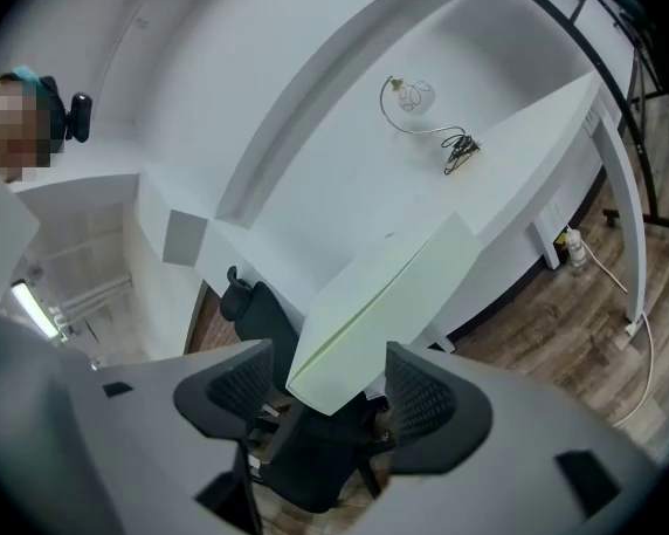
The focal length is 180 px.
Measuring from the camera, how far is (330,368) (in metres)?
0.149

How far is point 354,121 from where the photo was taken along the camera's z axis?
0.636 metres

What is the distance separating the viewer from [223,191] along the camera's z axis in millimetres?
757

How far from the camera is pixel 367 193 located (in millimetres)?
744

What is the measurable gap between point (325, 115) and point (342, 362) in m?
0.931

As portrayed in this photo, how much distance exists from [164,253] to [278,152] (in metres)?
0.905

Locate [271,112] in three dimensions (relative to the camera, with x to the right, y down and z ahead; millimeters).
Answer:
(-270, -672, 586)

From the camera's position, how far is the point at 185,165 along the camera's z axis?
77.0 cm

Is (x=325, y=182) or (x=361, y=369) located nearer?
(x=361, y=369)

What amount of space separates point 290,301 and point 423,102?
98.6cm

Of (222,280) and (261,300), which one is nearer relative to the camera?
(261,300)

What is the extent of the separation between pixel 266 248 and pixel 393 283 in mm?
943

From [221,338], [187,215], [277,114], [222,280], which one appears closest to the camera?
[277,114]

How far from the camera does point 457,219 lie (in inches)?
6.06

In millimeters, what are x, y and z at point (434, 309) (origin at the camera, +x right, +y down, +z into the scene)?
(97, 42, 158)

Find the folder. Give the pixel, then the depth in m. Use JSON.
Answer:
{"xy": [381, 301], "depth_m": 0.151}

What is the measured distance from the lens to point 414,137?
60.2 cm

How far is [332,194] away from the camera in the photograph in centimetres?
78.5
